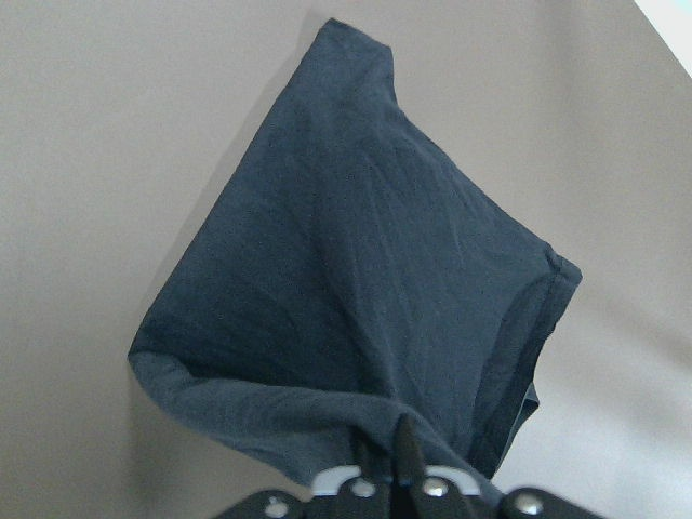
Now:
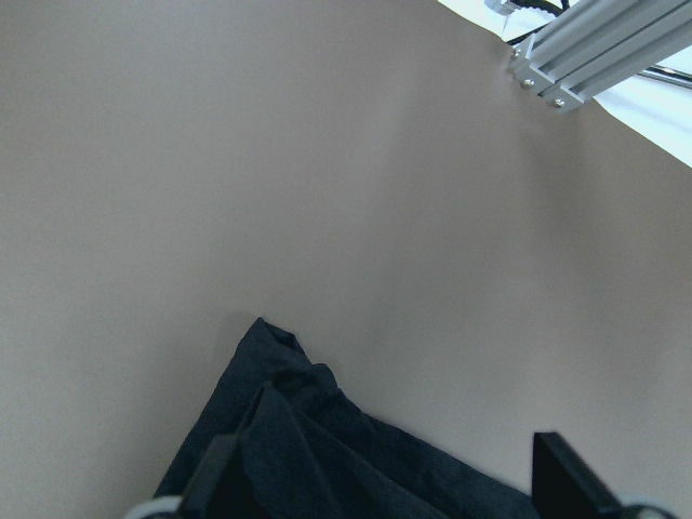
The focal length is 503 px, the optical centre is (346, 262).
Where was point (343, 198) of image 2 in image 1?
out of view
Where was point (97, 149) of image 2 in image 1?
out of view
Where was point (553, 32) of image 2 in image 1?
out of view
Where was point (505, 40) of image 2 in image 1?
out of view
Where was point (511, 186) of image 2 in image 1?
out of view
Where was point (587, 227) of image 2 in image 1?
out of view
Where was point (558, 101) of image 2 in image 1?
out of view
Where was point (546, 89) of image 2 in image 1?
out of view
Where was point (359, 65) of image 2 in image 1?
out of view
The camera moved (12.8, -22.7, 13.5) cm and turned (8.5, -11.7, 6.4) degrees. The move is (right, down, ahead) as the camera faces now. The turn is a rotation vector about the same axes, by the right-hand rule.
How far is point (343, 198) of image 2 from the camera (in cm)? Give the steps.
In image 1: out of view, so can't triangulate
Estimated depth ~ 35.0 cm
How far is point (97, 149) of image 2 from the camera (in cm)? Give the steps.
In image 1: out of view, so can't triangulate
Estimated depth ~ 30.0 cm
